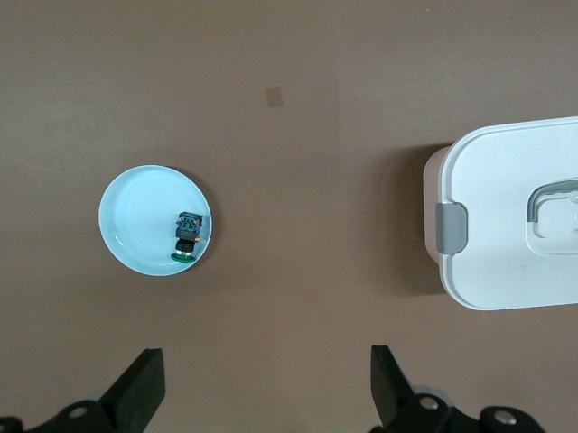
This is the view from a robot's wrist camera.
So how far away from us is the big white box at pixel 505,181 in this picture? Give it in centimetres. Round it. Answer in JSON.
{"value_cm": 42}
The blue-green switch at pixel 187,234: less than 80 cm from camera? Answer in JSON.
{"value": true}
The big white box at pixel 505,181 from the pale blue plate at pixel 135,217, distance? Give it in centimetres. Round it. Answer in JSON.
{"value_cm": 54}
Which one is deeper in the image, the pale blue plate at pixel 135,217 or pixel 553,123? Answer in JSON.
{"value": "pale blue plate at pixel 135,217"}
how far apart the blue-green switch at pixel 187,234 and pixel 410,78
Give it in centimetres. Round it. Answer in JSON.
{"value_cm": 43}
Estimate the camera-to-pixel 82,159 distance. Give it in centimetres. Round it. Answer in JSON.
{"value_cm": 57}
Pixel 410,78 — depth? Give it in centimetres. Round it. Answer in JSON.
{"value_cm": 54}
